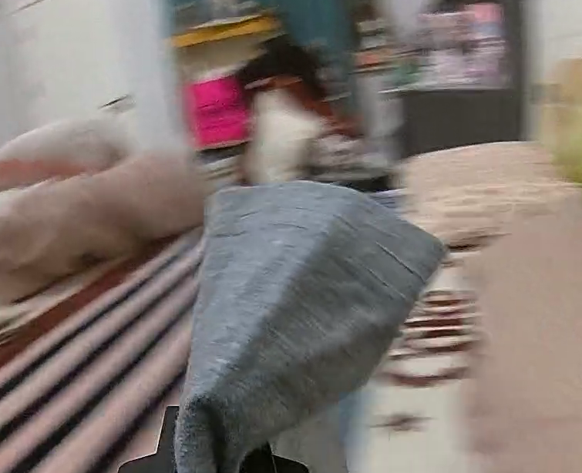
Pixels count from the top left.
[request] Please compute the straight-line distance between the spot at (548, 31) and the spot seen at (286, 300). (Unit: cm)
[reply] 131.2 cm.
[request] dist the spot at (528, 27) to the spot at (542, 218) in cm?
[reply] 96.6 cm.
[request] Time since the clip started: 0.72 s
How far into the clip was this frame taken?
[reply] 0.72 s
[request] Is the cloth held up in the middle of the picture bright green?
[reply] No, it's grey.
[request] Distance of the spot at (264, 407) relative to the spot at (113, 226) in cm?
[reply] 89.5 cm.
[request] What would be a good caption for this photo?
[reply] Grey cloth held up in a cluttered room
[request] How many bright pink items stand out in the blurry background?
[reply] There is one bright pink item.
